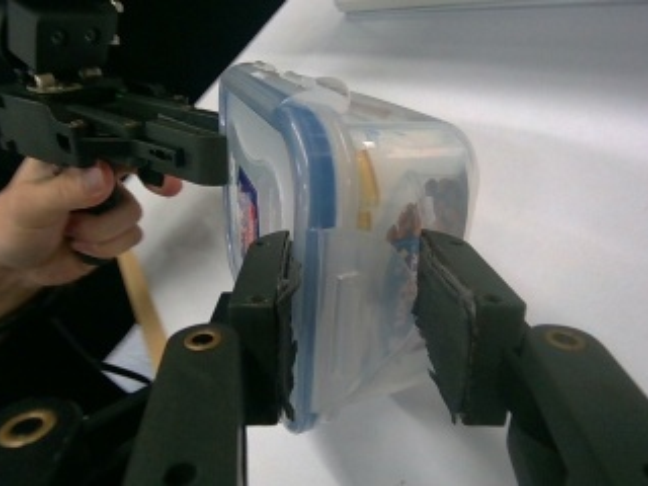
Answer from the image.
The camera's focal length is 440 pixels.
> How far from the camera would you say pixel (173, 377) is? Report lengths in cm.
Its depth is about 6.1 cm.
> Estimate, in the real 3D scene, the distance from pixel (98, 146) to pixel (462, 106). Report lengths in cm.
17.2 cm
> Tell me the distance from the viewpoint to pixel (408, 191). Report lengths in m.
The camera is 0.107 m from pixel (408, 191).
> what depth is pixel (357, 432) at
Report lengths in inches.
Around 6.4 in.
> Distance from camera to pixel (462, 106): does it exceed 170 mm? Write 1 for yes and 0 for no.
1
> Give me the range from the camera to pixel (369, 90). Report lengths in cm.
The camera is 27.5 cm from pixel (369, 90).
